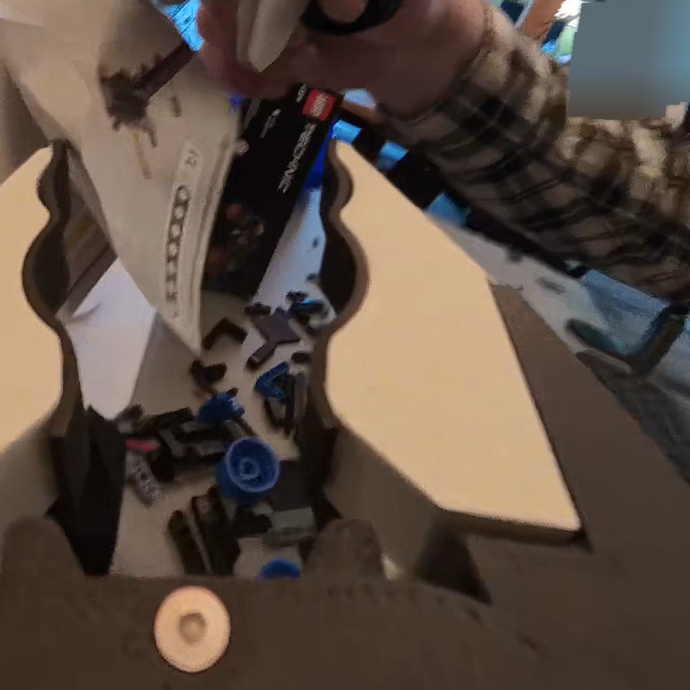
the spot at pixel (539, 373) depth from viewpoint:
9 cm
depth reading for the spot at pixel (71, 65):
15 cm
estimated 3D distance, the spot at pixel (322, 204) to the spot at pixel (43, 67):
9 cm
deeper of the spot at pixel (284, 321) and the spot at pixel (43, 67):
The spot at pixel (284, 321)
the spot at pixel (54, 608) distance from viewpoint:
5 cm
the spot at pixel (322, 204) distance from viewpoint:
12 cm
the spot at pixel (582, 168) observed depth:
39 cm
